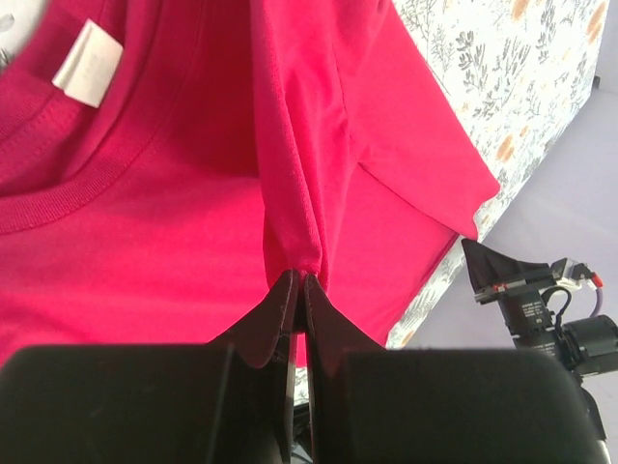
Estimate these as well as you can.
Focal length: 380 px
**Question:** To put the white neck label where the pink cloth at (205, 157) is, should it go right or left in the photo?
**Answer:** right

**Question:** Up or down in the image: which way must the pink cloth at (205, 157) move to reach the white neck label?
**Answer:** up

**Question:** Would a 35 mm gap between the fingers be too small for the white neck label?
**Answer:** no

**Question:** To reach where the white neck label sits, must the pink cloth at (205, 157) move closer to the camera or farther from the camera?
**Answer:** closer

